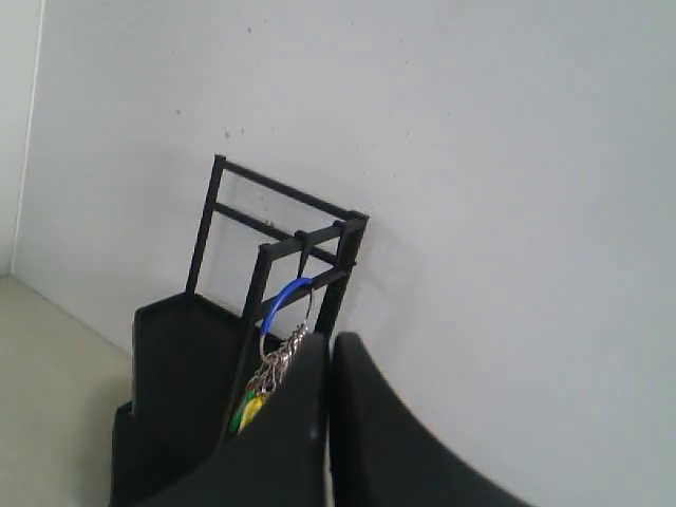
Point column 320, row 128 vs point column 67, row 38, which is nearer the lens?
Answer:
point column 320, row 128
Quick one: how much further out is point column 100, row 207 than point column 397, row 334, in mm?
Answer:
212
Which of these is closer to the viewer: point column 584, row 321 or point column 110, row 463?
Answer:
point column 584, row 321
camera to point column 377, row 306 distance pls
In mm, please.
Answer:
652
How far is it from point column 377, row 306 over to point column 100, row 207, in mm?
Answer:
502
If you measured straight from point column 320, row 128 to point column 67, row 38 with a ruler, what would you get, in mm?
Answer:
481
